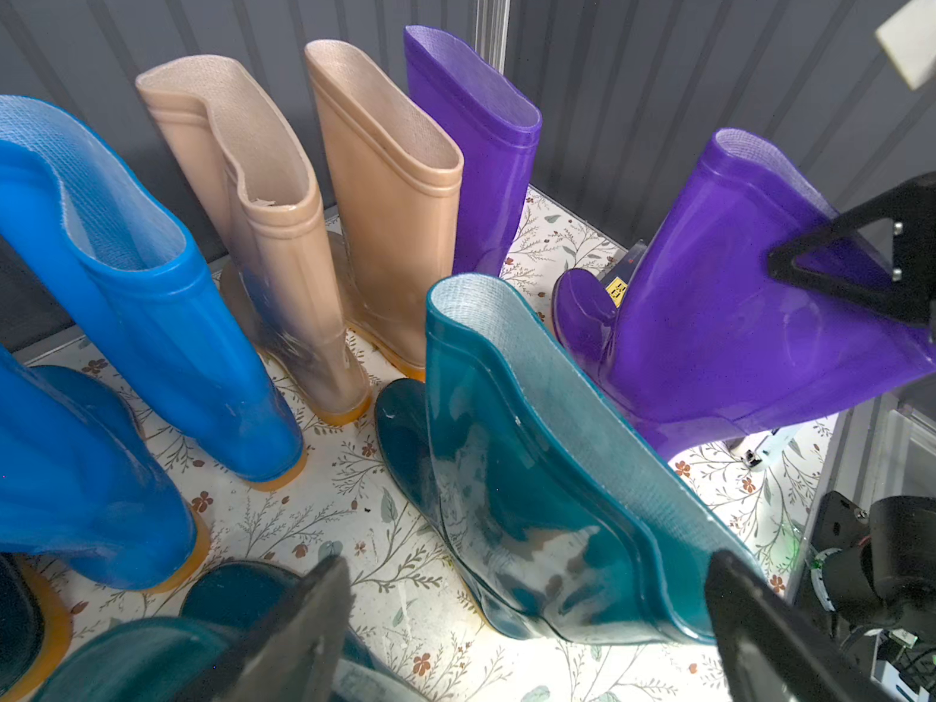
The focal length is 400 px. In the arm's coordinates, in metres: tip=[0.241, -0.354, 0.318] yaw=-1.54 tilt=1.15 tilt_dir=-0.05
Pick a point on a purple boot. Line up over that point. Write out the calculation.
Purple boot: pixel (456, 87)
Where the gripper would land: (466, 652)
Gap right in the image ≈ -0.048 m
Gap up in the image ≈ 0.308 m
Image right, in the arm's axes = (cos(yaw), sin(yaw)) = (cos(-1.54), sin(-1.54)) = (0.031, -1.000)
Image up, in the arm's axes = (-sin(yaw), cos(yaw)) = (1.000, 0.031)
Move = gap right · image right + gap up · image up = -0.048 · (0.031, -1.000) + 0.308 · (1.000, 0.031) = (0.307, 0.058) m
Target = tip + move = (0.241, -0.354) + (0.307, 0.058) = (0.548, -0.296) m
Length of the move = √(0.307² + 0.058²) = 0.312 m
Lined up to begin with (within 0.02 m)? 0.312 ≥ 0.02, so no
